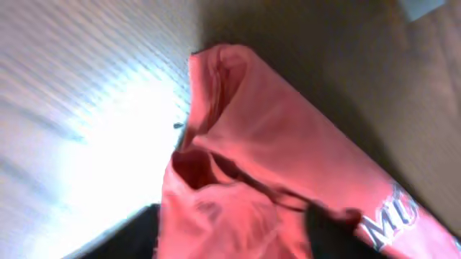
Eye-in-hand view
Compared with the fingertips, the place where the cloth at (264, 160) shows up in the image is higher.
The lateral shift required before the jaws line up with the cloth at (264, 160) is 1.9 centimeters to the right.
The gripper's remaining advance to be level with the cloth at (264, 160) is 4.1 centimeters.
